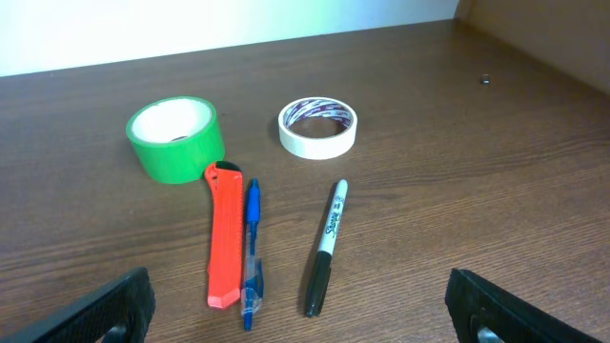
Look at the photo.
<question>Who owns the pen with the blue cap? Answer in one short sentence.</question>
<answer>The photo can't tell us who owns it.</answer>
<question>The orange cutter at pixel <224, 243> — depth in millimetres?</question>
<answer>256</answer>
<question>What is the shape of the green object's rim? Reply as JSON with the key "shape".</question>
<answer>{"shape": "round"}</answer>
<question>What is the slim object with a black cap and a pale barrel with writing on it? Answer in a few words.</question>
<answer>A marker pen</answer>
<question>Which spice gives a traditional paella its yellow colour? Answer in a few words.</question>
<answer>Saffron</answer>
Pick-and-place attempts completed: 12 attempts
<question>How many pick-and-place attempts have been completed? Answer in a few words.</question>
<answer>12 attempts</answer>
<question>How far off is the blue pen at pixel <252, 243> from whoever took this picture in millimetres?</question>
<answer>260</answer>
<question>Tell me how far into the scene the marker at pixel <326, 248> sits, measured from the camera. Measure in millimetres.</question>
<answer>249</answer>
